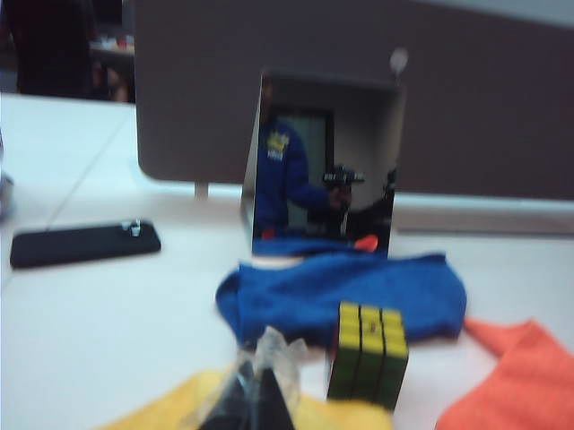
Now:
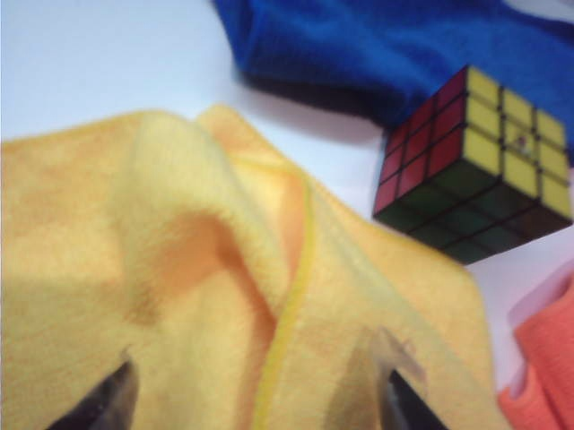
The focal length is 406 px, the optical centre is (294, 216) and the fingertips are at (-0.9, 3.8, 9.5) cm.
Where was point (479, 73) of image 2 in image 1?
[346, 303]
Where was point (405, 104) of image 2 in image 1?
[327, 331]
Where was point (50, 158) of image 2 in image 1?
[163, 407]
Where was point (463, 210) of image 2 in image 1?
[360, 373]
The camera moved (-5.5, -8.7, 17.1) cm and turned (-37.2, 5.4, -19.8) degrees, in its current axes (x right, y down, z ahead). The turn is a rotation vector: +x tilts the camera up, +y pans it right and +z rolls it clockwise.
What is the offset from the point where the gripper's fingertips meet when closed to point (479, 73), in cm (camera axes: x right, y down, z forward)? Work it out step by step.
Same point in image 1: (346, 303)
Lens distortion: small
With the camera's turn undone = (346, 303) rotated by (37.2, -5.4, 19.8) degrees = (323, 39)
Disparity in x = 323 - 479 = -156 px
Pixels from centre = 323 - 294 = 29 px
Depth = (focal length · move right - pixels from centre · move ahead) / disparity = (406 · (-5.5) - 29 · 17.1) / (-156) = (-2233 - 495.9) / (-156) = -2728.9 / (-156) = 17.5 cm
Right of the camera = (x - centre x) · depth / focal length = (479 - 294) · 17.5 / 406 = 8.0 cm
Down from the camera = (y - centre y) · depth / focal length = (73 - 216) · 17.5 / 406 = -6.2 cm
Offset = (right, down, depth) - fingertips = (8.0, -6.2, 17.5) - (-0.9, 3.8, 9.5) = (8.9, -10.0, 8.0) cm
Between the fingers? no
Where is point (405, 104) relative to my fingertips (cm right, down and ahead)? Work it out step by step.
Same point in image 1: (327, 331)
Lens distortion: small
With the camera's turn undone = (327, 331) rotated by (37.2, -5.4, 19.8) degrees = (294, 60)
Disparity in x = 294 - 405 = -111 px
Pixels from centre = 294 - 294 = 0 px
Depth = (focal length · move right - pixels from centre · move ahead) / disparity = (406 · (-5.5) - 0 · 17.1) / (-111) = (-2233 - 0) / (-111) = -2233 / (-111) = 20.1 cm
Right of the camera = (x - centre x) · depth / focal length = (405 - 294) · 20.1 / 406 = 5.5 cm
Down from the camera = (y - centre y) · depth / focal length = (104 - 216) · 20.1 / 406 = -5.5 cm
Offset = (right, down, depth) - fingertips = (5.5, -5.5, 20.1) - (-0.9, 3.8, 9.5) = (6.4, -9.3, 10.6) cm
Between the fingers? no
